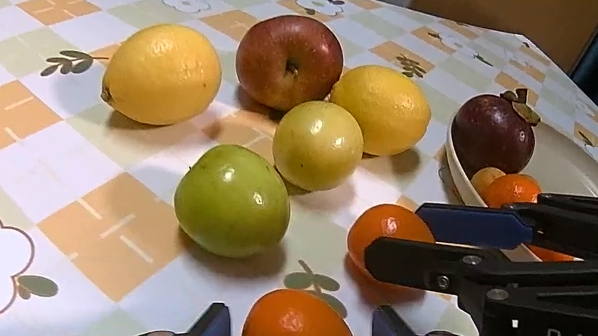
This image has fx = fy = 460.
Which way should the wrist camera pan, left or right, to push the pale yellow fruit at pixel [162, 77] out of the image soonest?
right

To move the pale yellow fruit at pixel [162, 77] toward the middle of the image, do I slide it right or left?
right

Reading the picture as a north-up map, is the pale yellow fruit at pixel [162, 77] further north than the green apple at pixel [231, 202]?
yes

